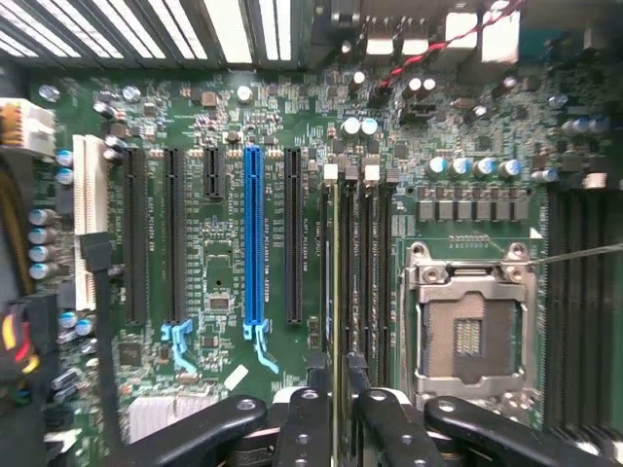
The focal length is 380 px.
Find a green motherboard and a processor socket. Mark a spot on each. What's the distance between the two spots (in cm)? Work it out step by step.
Green motherboard: at (225, 146), depth ~ 20.2 cm
Processor socket: at (467, 332), depth ~ 20.9 cm
Difference in the image plane ~ 16.5 cm
Depth difference = 20.9 - 20.2 = 0.7 cm
Distance = sqrt(difference in the image plane**2 + depth difference**2) = sqrt(16.5**2 + 0.7**2) = 16.5 cm
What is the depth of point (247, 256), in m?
0.195
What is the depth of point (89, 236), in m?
0.178
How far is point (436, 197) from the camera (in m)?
0.207
